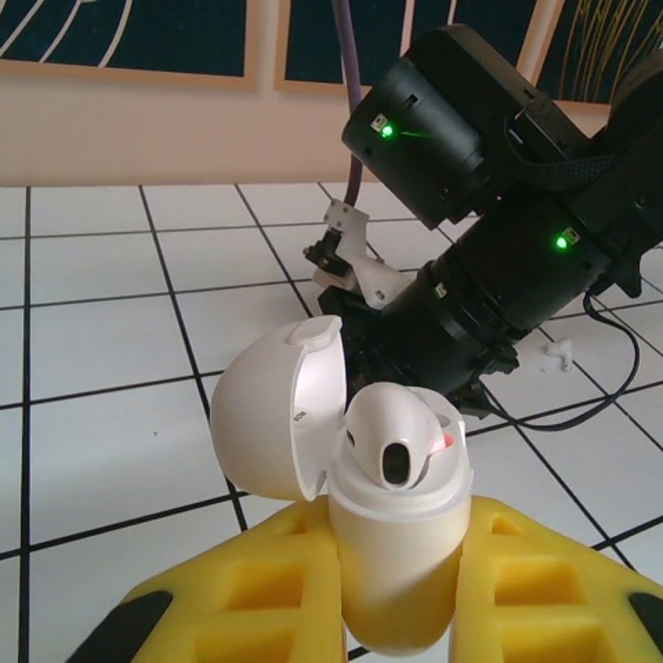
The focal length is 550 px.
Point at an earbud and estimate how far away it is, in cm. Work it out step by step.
Pixel: (392, 431)
Endpoints: (355, 398), (423, 466)
Size in pixels = sqrt((423 - 355)^2 + (466 - 398)^2) = 96 px
Physical size ≈ 1.3 cm
Distance = focal length * physical size / size in pixels = 550 * 1.3 / 96 = 7.4 cm
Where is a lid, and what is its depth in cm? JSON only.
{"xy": [279, 397], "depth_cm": 7.0}
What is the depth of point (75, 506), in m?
0.280
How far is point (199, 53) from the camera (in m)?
0.525
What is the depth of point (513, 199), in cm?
23.3
